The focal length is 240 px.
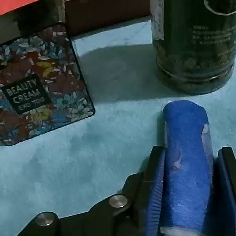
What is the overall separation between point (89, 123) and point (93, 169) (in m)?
0.031

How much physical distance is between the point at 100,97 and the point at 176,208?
0.092 meters

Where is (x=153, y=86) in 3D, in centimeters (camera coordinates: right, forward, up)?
(2.3, 16.0, 2.1)

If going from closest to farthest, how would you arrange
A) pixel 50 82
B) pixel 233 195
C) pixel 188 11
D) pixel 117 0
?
1. pixel 233 195
2. pixel 188 11
3. pixel 50 82
4. pixel 117 0

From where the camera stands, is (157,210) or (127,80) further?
(127,80)

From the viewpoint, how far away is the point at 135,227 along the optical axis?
0.248ft

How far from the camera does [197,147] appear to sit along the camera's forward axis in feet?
0.364

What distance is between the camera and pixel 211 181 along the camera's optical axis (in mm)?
101

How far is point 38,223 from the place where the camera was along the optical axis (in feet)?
0.251

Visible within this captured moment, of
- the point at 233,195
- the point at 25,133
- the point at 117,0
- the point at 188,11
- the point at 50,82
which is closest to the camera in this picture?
the point at 233,195

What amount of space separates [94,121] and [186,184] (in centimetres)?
7.2

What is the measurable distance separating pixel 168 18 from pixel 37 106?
8.7 centimetres

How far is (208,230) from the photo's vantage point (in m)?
0.088

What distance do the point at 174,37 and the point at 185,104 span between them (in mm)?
37

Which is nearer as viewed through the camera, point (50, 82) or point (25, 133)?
point (50, 82)

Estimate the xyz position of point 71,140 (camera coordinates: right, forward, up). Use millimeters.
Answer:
(-28, 145, -13)

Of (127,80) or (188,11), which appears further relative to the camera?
(127,80)

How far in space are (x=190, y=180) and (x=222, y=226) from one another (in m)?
0.025

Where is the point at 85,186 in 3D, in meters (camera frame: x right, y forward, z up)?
(-0.019, 0.125, -0.036)

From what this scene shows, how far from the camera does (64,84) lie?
5.13 inches

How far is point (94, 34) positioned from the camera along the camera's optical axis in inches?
8.30

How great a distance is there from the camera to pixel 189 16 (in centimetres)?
10.8

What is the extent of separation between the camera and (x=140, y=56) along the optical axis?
7.12 inches
